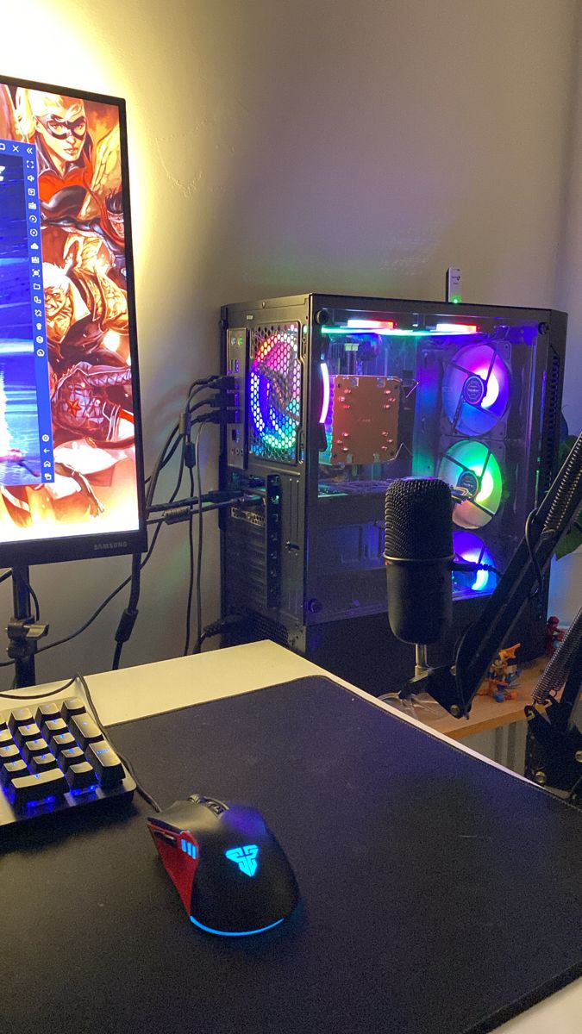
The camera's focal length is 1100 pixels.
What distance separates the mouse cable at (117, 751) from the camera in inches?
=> Around 32.7 inches.
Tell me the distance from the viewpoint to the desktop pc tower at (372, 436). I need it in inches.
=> Around 46.0 inches.
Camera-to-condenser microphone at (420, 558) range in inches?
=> Around 32.6 inches.
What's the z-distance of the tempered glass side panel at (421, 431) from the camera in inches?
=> Around 50.6 inches.
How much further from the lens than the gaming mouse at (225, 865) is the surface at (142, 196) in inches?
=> Around 19.5 inches.
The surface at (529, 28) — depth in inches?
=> Around 58.8 inches.
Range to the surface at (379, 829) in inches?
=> Around 29.6 inches.
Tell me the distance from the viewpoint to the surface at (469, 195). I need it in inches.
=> Around 57.9 inches.
